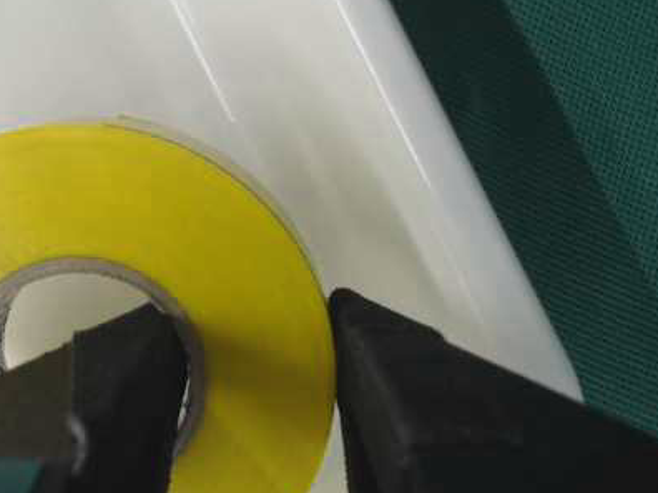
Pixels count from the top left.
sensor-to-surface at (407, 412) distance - 10cm.
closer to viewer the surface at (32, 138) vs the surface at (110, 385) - The surface at (110, 385).
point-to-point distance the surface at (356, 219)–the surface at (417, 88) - 3cm.
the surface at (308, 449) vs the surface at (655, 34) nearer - The surface at (308, 449).
